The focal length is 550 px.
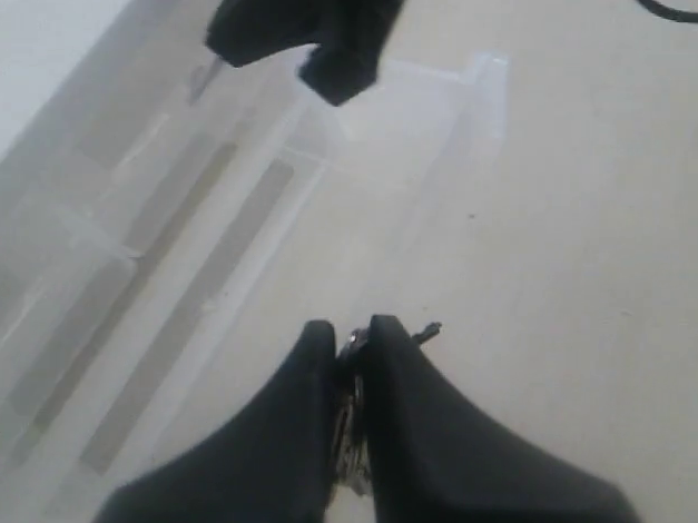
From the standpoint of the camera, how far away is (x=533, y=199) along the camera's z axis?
382 millimetres

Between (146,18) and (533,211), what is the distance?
0.876 feet

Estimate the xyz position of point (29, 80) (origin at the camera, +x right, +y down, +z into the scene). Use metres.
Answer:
(-0.132, -0.075, 0.226)

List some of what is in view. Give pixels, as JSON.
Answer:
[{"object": "keys", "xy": [350, 410]}]

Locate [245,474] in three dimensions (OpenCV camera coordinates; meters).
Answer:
(-0.012, 0.026, 0.068)

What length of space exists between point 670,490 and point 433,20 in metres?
0.384

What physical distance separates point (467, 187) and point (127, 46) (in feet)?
0.811

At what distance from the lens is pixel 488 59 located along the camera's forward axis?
436 mm

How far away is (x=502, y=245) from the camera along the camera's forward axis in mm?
376

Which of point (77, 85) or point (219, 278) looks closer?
point (77, 85)

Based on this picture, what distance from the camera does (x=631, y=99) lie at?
1.269ft

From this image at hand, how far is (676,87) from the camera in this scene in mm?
380

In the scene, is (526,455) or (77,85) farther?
(77,85)

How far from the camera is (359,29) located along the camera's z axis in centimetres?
19.0

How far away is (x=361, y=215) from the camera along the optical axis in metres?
0.421

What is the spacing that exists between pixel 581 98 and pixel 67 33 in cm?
33.6

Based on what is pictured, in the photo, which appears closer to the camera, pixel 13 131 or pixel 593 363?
pixel 13 131

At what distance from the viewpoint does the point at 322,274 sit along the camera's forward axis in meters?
0.412
